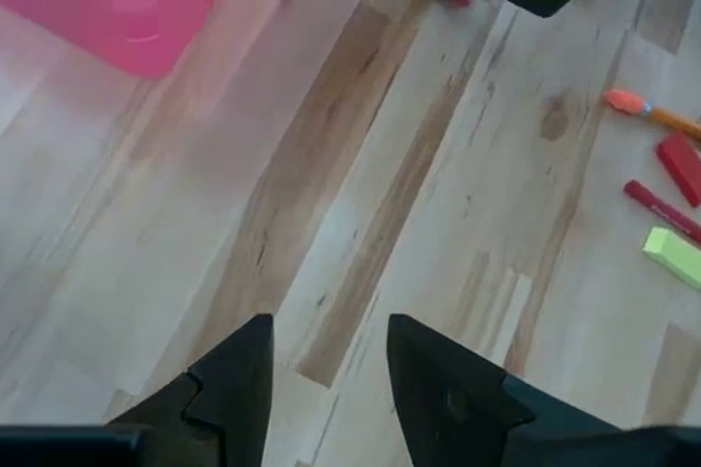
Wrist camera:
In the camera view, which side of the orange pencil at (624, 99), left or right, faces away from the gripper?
right
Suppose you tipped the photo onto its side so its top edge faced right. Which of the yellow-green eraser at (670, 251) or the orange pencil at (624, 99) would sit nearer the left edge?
the yellow-green eraser
